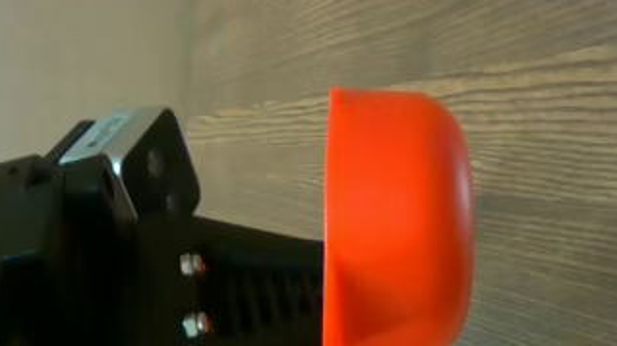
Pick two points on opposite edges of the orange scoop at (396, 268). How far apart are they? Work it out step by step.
Physical size: about 2.9 cm
Endpoints: (326, 268), (471, 270)
Size in pixels = sqrt((471 - 326)^2 + (270 - 268)^2) = 145 px
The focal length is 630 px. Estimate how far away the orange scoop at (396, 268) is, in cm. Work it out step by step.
Depth = focal length * physical size / size in pixels = 630 * 2.9 / 145 = 12.6 cm
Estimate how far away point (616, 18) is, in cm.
28.5
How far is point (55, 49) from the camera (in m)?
0.731
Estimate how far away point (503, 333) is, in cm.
33.5
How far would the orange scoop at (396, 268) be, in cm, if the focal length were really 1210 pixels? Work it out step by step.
Depth = focal length * physical size / size in pixels = 1210 * 2.9 / 145 = 24.2 cm
